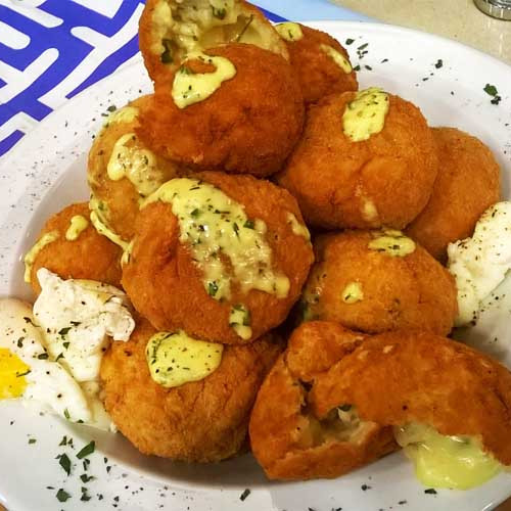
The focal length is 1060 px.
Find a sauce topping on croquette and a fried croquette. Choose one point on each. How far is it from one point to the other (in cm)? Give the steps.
Sauce topping on croquette: pixel (222, 238), depth ≈ 35.0 cm
Fried croquette: pixel (219, 258), depth ≈ 35.0 cm
Offset in the image plane ≈ 0.7 cm
Depth offset = 35.0 - 35.0 = 0.0 cm
Straight-line distance = sqrt(offset in the image plane^2 + depth offset^2) = sqrt(0.7^2 + 0.0^2) = 0.7 cm
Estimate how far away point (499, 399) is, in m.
0.319
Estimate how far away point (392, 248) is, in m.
0.377
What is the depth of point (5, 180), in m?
0.452
